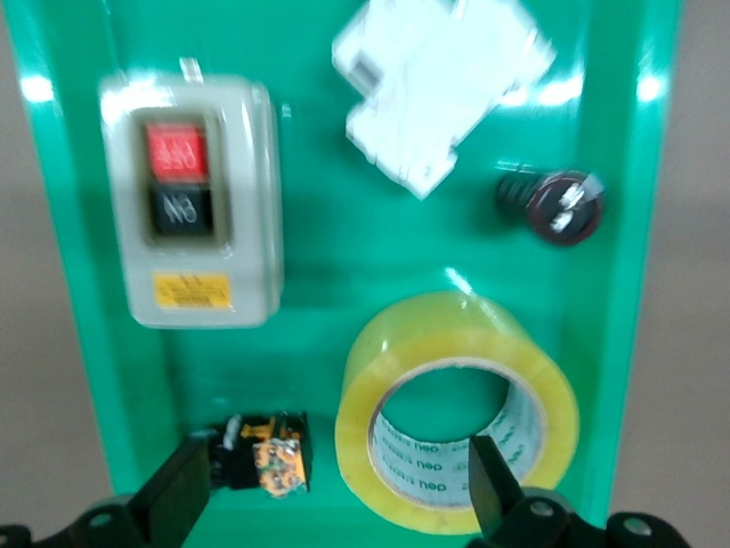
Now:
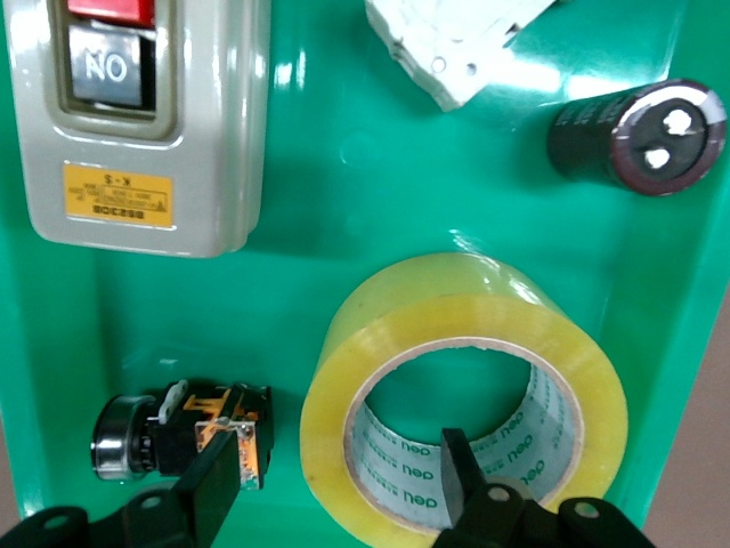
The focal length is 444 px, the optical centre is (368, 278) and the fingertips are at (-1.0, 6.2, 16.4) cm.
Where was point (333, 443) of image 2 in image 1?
[361, 449]
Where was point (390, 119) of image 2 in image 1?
[375, 201]
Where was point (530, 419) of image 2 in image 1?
[512, 414]
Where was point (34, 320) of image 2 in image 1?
[126, 382]
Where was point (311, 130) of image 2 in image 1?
[317, 217]
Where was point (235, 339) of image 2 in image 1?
[274, 377]
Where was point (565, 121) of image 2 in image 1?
[503, 191]
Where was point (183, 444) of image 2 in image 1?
[245, 463]
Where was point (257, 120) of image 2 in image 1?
[278, 221]
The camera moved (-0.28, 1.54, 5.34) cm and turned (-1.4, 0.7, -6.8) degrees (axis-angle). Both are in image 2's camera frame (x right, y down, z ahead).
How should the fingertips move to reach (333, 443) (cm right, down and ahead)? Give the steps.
In image 1: (361, 449)
Lens distortion: small
With the camera's turn undone = (361, 449) rotated by (1.4, -0.7, 6.8) degrees = (336, 434)
Shift in y = 434 - 443 = -9 px, too small to triangulate
Depth ~ 15.0 cm
Right of the camera = (x - centre x) * depth / focal length = (333 - 368) * 15.0 / 444 = -1.2 cm
Down from the camera = (y - centre y) * depth / focal length = (443 - 278) * 15.0 / 444 = 5.6 cm
Offset = (right, down, depth) - fingertips = (-1.2, 5.6, 15.0) - (-1.0, 6.2, 16.4) = (-0.2, -0.6, -1.4) cm
Would closing now pinch that exact spot? yes
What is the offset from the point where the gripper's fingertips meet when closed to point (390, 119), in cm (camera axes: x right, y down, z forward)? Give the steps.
In image 1: (375, 201)
Lens distortion: small
With the camera's turn undone = (375, 201) rotated by (1.4, -0.7, 6.8) degrees = (379, 191)
Shift in y = 191 - 119 = 72 px
Pixels from centre = 191 - 278 = -87 px
Depth = (focal length * move down - pixels from centre * move ahead) / shift = (444 * 1.54 - (-87) * 5.34) / 72 = (683.76 - (-464.58)) / 72 = 1148.34 / 72 = 15.9 cm
Right of the camera = (x - centre x) * depth / focal length = (390 - 368) * 15.9 / 444 = 0.8 cm
Down from the camera = (y - centre y) * depth / focal length = (119 - 278) * 15.9 / 444 = -5.7 cm
Offset = (right, down, depth) - fingertips = (0.8, -5.7, 15.9) - (-1.0, 6.2, 16.4) = (1.8, -11.9, -0.5) cm
Would closing now pinch that exact spot? no
